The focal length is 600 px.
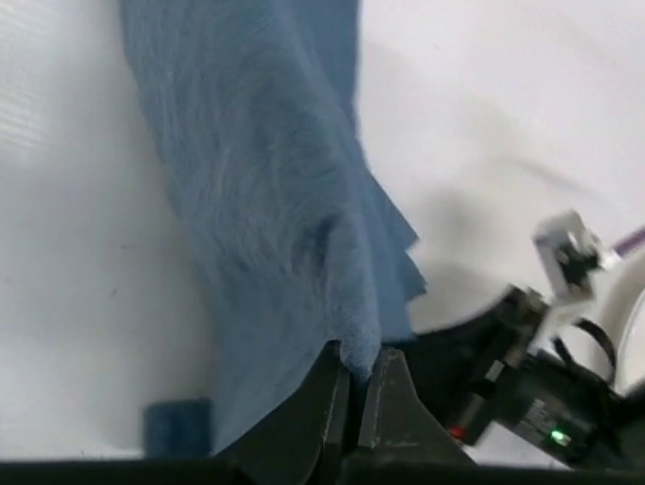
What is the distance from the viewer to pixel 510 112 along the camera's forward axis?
48.3cm

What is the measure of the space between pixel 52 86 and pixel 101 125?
0.093ft

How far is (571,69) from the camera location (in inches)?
20.22

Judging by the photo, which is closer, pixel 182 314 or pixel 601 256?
pixel 601 256

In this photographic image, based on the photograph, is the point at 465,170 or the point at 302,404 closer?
the point at 302,404

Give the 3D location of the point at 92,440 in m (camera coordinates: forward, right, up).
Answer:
(0.359, -0.135, -0.117)

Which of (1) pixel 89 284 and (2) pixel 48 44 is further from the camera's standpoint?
(1) pixel 89 284

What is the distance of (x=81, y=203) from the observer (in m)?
0.335

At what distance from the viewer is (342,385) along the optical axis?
0.114 m

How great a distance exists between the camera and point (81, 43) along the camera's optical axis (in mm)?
323

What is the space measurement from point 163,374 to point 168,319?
0.035m

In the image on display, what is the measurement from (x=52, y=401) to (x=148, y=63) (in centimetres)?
19.2

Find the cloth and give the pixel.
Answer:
(256, 150)

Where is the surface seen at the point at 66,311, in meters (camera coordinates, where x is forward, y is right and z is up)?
(0.340, -0.139, -0.039)

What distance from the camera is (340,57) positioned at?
15.44 inches

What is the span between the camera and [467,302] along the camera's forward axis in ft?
1.622

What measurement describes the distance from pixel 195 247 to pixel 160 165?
0.164ft

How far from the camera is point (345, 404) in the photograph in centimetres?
10.7
